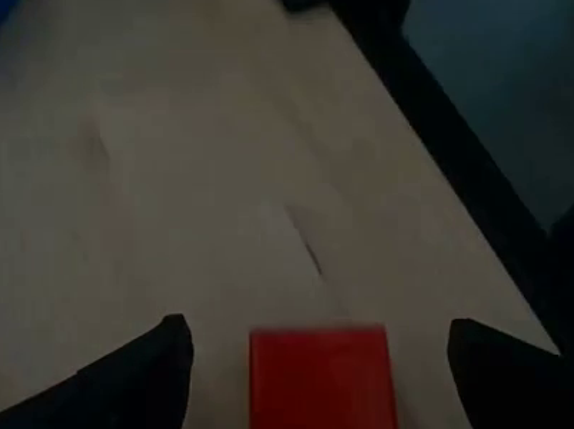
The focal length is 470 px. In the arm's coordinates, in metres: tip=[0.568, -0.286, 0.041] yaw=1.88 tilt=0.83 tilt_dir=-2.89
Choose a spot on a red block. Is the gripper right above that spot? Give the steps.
Red block: pixel (324, 415)
Where the gripper would land: (329, 342)
Gap right in the image ≈ -0.003 m
Gap up in the image ≈ -0.018 m
Image right, in the arm's axes = (cos(yaw), sin(yaw)) = (cos(1.88), sin(1.88)) = (-0.304, 0.953)
Image up, in the arm's axes = (-sin(yaw), cos(yaw)) = (-0.953, -0.304)
Move = gap right × image right + gap up × image up = -0.003 × (-0.304, 0.953) + (-0.018) × (-0.953, -0.304) = (0.018, 0.003) m
Goal = tip + move = (0.568, -0.286) + (0.018, 0.003) = (0.586, -0.283) m
Distance to move = √(0.018² + 0.003²) = 0.018 m
Lined up (within 0.02 m)? 0.018 < 0.02, so yes
